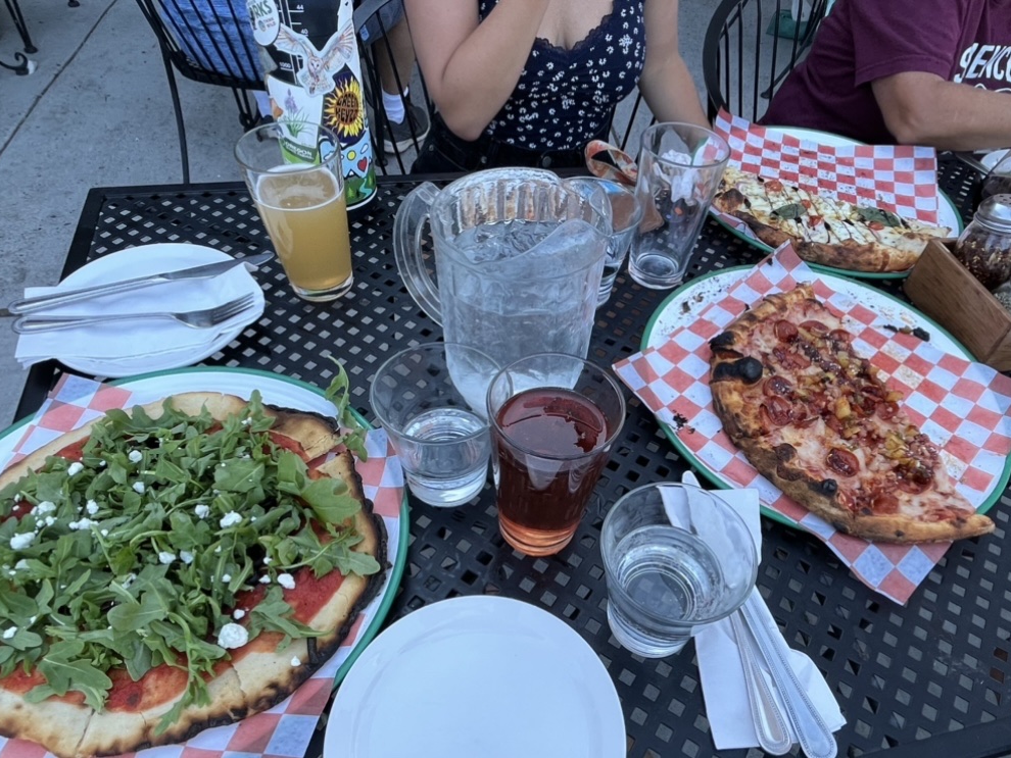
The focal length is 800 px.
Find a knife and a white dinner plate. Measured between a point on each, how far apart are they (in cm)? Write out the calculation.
Knife: at (134, 283), depth ~ 60.4 cm
White dinner plate: at (845, 288), depth ~ 74.1 cm
Difference across the image ~ 58.4 cm
Depth difference = 74.1 - 60.4 = 13.7 cm
Distance = sqrt(difference across the image**2 + depth difference**2) = sqrt(58.4**2 + 13.7**2) = 60.0 cm
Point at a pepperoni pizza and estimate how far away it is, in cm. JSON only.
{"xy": [830, 425], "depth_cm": 64.2}
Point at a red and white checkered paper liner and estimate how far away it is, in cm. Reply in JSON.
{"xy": [909, 367], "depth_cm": 68.5}
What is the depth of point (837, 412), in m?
0.65
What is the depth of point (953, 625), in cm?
51.6
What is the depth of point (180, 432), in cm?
51.6
